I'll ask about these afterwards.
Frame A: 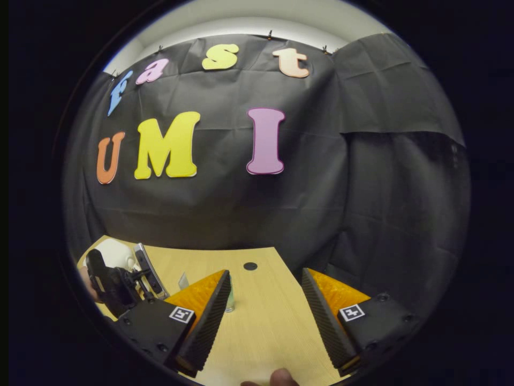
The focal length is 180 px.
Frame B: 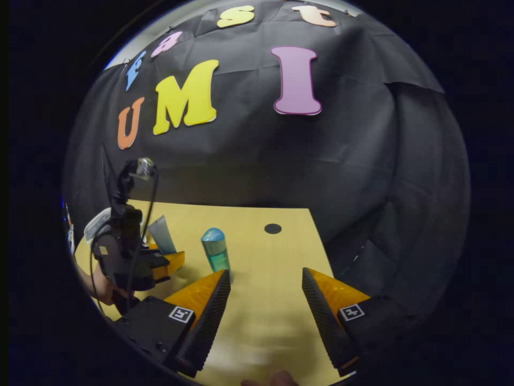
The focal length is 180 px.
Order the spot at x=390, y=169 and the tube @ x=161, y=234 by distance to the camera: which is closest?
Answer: the tube @ x=161, y=234
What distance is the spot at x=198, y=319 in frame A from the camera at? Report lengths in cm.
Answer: 6.4 cm
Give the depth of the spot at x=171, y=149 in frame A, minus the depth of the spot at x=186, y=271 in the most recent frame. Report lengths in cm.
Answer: 32.5 cm
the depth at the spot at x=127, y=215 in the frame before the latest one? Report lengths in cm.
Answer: 71.0 cm
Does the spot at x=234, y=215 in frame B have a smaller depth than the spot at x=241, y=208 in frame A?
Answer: yes
